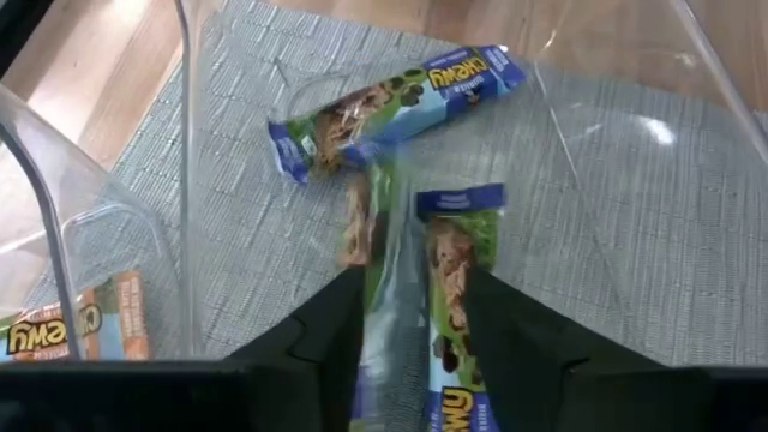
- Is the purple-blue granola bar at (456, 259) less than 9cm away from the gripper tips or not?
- Yes
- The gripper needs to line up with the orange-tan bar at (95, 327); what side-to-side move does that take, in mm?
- Maybe 134mm left.
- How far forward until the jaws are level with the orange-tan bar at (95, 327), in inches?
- Roughly 1.6in.
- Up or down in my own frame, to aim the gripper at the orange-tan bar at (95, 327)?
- It's down.
